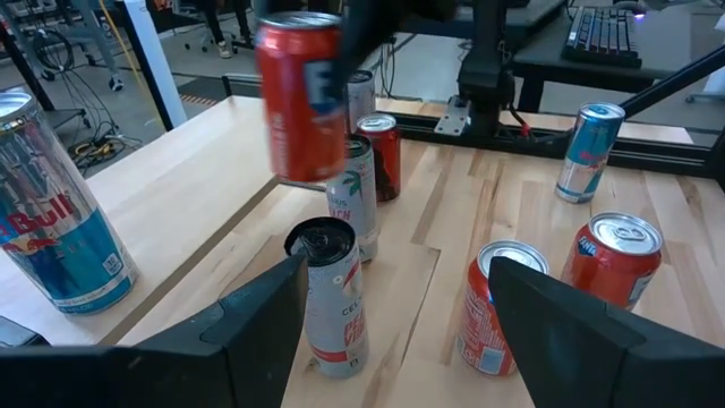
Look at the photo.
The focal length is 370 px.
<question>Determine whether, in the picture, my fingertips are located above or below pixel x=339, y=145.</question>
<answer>In the picture, the fingertips are below pixel x=339, y=145.</answer>
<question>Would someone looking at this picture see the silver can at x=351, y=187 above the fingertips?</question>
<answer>Yes.</answer>
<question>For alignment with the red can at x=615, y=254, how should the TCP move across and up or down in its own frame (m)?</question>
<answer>The in-plane displacement from the gripper axis to the red can at x=615, y=254 amounts to 0.195 m to the right and 0.083 m down.</answer>
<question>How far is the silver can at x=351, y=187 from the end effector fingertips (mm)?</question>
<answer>I estimate 288 mm.</answer>
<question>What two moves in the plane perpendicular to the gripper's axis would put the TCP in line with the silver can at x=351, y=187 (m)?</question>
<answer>It's 0.026 m to the left and 0.059 m down in the gripper's frame.</answer>
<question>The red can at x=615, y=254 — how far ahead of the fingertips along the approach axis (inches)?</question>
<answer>Approx. 6.8 in.</answer>
